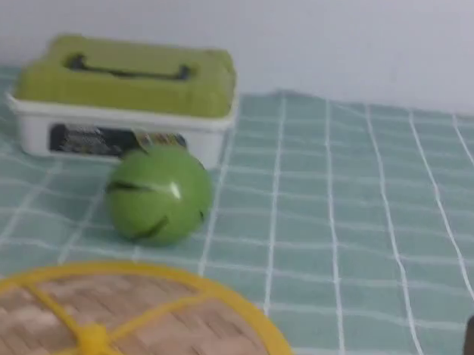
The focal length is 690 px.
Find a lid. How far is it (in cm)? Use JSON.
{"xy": [101, 73], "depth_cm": 59.1}
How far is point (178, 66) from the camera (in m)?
0.615
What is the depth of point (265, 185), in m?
0.601
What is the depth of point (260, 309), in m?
0.448
